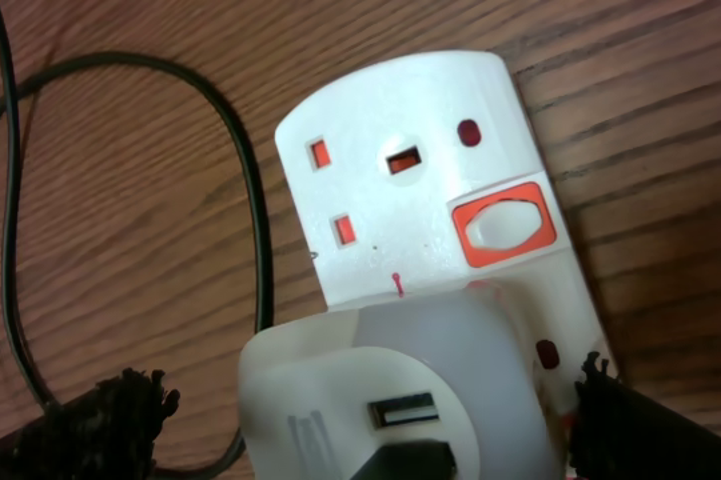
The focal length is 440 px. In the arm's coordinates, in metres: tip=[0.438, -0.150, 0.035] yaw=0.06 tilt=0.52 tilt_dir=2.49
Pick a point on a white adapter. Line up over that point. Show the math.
White adapter: at (418, 180)
Going straight down, the gripper lands at: (370, 396)
Gap right in the picture ~ 0.004 m
Gap up in the picture ~ 0.048 m
Picture right, in the arm's axes = (cos(yaw), sin(yaw)) = (cos(0.06), sin(0.06)) = (0.998, 0.060)
Picture up, in the arm's axes = (-sin(yaw), cos(yaw)) = (-0.060, 0.998)
Move = gap right * picture right + gap up * picture up = 0.004 * (0.998, 0.060) + 0.048 * (-0.060, 0.998) = (0.001, 0.048) m
Target = tip + move = (0.438, -0.150) + (0.001, 0.048) = (0.439, -0.102) m
Distance to move = sqrt(0.001**2 + 0.048**2) = 0.048 m
Lined up before the move (within 0.02 m)? 0.048 >= 0.02, so no
